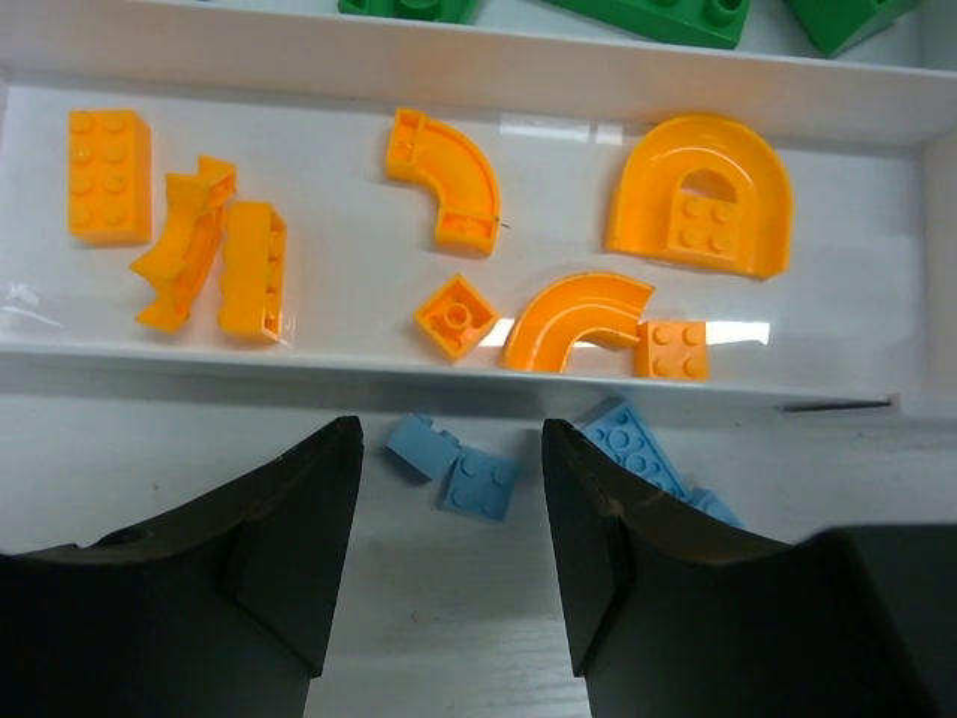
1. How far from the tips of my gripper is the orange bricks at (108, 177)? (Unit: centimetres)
10.7
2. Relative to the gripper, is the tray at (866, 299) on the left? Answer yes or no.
No.
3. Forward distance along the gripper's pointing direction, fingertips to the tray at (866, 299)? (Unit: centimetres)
3.8
